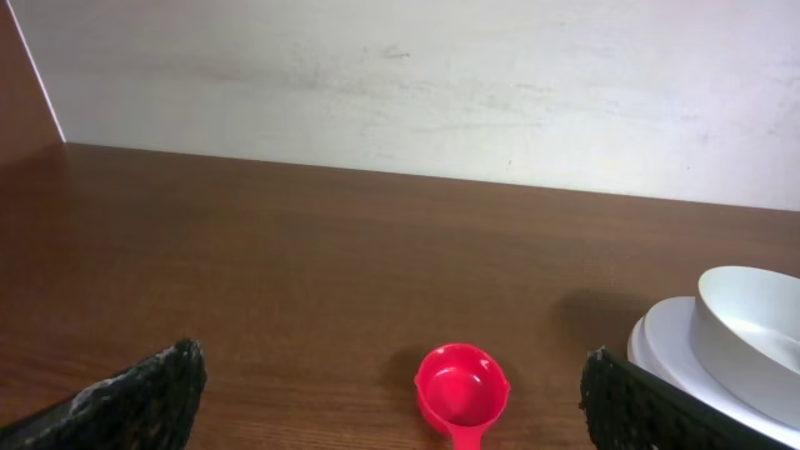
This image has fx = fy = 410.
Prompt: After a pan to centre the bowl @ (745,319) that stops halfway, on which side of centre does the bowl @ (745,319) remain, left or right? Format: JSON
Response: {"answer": "right"}

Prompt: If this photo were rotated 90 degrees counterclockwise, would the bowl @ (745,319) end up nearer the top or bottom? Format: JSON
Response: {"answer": "top"}

